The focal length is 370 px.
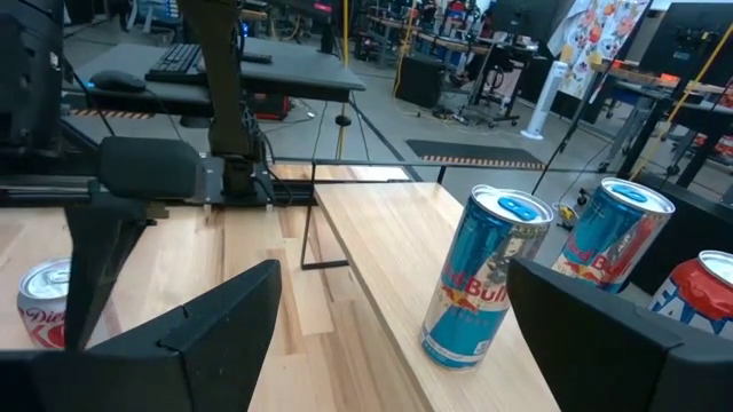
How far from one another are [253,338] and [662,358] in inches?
3.09

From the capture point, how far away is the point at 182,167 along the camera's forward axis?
0.173 metres

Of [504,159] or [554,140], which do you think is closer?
[504,159]

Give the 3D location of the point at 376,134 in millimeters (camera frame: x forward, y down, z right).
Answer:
(3579, -713, 125)

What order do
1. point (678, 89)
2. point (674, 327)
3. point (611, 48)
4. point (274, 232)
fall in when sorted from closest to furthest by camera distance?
point (674, 327) < point (274, 232) < point (678, 89) < point (611, 48)

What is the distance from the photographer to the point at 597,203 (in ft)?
0.970

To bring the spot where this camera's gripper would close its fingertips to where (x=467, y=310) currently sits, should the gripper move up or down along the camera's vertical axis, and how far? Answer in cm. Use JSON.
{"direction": "down", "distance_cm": 5.1}

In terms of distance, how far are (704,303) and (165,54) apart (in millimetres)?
1382

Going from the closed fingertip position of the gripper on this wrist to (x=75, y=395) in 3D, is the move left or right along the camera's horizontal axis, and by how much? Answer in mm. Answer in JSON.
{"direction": "left", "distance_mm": 42}

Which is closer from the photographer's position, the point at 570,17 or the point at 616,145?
the point at 616,145

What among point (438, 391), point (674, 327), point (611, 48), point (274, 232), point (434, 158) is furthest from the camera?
point (611, 48)

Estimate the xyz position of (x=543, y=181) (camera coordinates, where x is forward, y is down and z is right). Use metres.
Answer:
(3.283, -0.242, 1.597)

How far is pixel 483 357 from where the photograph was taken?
0.283 meters

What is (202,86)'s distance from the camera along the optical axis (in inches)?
41.18

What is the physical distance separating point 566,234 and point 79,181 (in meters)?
2.853

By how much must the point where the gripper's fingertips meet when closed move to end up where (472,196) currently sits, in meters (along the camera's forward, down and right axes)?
(0.130, -0.026, 0.060)

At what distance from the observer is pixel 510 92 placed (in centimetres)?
474.5

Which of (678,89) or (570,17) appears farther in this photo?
(570,17)

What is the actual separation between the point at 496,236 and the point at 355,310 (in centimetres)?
32.9

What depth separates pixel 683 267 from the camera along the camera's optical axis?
24.6cm

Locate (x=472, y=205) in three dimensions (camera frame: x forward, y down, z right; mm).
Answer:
(236, -2, 69)

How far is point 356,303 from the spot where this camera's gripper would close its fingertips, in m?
0.436

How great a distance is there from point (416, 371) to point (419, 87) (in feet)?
15.268

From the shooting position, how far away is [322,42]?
56.38 inches

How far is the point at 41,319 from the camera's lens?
0.304 m

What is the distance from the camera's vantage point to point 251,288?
85 millimetres

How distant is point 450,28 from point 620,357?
5.569 metres
